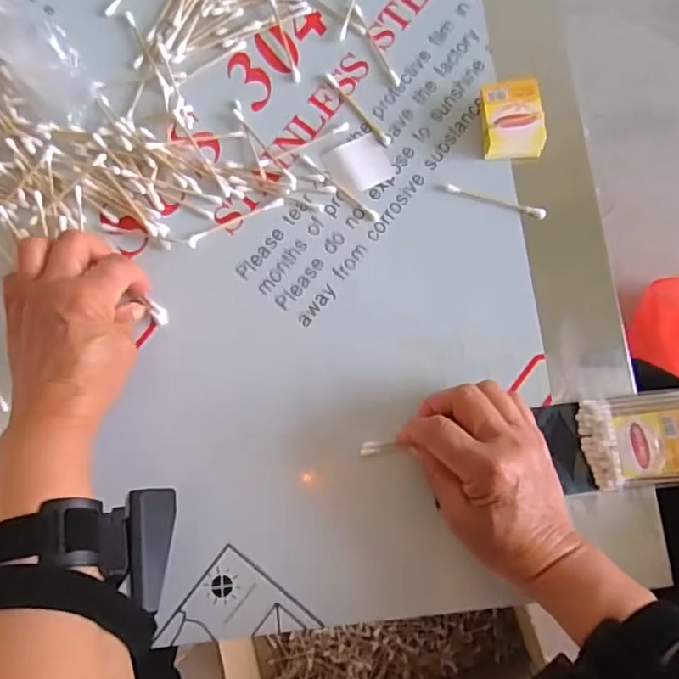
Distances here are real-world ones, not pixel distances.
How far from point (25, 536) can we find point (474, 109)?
15.70 inches

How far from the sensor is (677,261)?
88.7 centimetres

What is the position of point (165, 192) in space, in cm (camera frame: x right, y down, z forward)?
(-12.8, -10.8, 43.8)

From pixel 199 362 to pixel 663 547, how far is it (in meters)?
0.336

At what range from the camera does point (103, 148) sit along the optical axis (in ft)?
1.431

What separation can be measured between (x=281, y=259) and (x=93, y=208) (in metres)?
0.144

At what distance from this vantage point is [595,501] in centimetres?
39.0

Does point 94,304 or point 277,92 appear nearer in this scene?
point 94,304

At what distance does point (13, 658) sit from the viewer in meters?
0.262

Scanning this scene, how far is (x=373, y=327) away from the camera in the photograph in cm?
42.1

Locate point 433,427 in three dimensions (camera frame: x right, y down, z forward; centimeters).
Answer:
(5.8, 5.4, 36.3)

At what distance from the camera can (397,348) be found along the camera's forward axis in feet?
1.370

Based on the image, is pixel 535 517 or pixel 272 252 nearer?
pixel 535 517

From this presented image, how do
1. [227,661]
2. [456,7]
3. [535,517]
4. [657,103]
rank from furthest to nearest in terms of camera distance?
[657,103] > [227,661] > [456,7] > [535,517]

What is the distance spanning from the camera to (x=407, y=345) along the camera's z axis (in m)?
0.418

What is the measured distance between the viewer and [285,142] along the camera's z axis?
1.459 ft

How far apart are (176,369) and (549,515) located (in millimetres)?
266

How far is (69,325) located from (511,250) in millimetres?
295

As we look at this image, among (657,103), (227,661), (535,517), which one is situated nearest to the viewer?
(535,517)

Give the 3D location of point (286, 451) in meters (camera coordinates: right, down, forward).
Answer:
(-0.038, 0.080, 0.424)

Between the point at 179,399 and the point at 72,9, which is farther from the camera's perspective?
the point at 72,9

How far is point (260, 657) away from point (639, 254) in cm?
78.8

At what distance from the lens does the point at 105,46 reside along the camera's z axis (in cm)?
45.9
